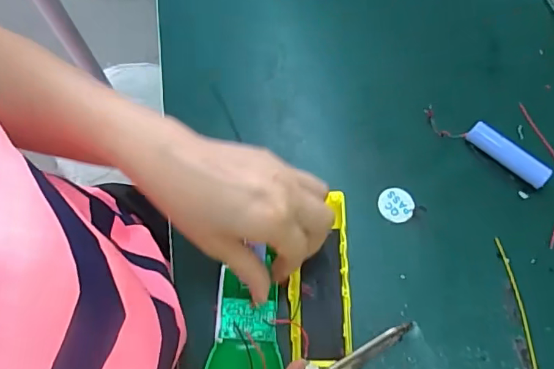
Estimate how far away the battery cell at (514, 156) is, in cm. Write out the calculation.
Opposite edges: (470, 128), (548, 182)
Actual size ≈ 7.5 cm
Apparent size = √((548 - 470)² + (182 - 128)²) = 95 px
Focal length ≈ 490 px
Depth = focal length × actual size / apparent size = 490 × 7.5 / 95 = 38.7 cm
